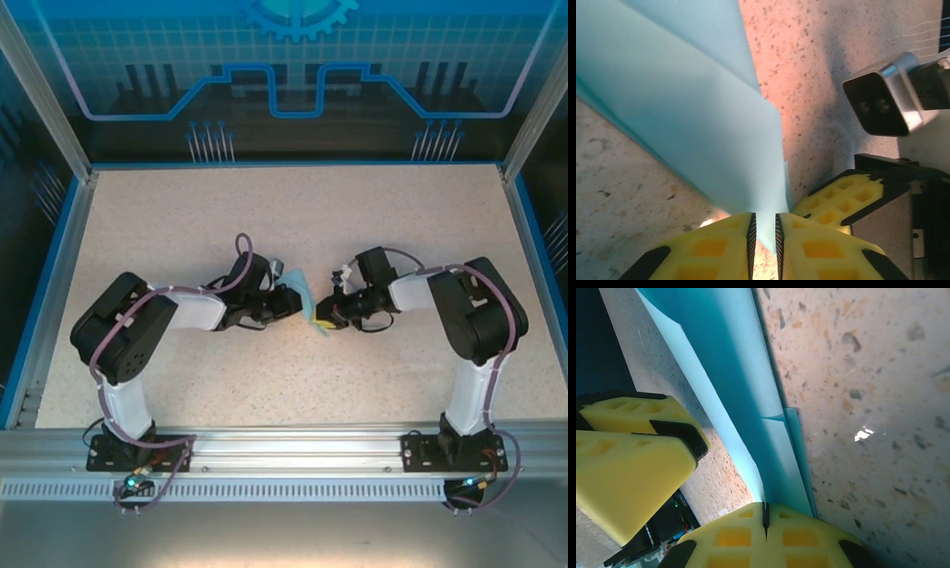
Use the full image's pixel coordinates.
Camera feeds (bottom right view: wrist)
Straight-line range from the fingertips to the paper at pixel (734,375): 5.6 centimeters.
